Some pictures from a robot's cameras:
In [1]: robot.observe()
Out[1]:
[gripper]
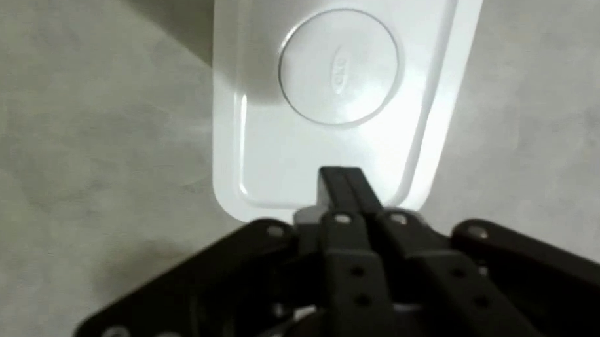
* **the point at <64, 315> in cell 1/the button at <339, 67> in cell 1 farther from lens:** point at <64, 315> in cell 1
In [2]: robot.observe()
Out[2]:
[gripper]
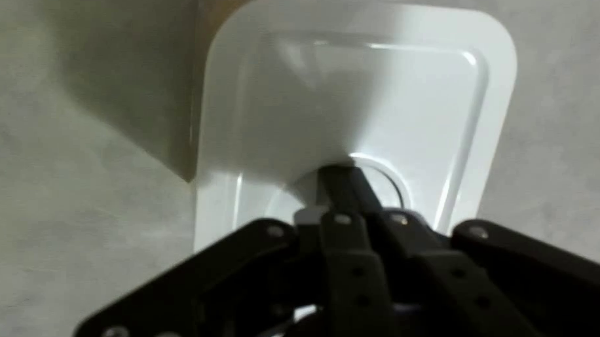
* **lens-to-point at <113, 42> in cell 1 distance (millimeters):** 345
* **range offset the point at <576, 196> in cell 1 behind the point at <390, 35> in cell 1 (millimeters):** 269
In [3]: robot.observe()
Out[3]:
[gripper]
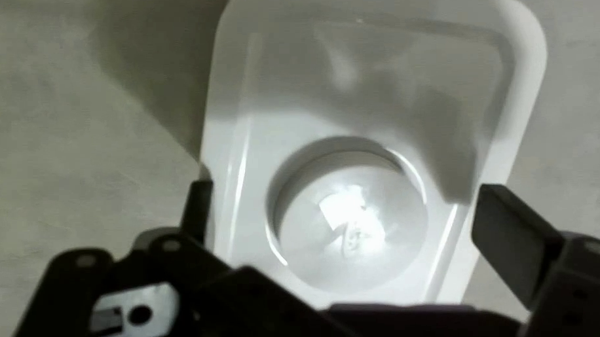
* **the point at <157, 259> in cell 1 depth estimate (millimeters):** 455
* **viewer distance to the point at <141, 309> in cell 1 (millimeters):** 91
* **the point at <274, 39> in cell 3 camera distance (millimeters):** 146
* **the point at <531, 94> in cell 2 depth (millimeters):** 370
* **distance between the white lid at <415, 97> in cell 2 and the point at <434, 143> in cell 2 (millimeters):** 20
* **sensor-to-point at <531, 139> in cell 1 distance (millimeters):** 428
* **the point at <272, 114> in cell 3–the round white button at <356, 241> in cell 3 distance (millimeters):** 53
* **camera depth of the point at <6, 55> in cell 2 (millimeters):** 271
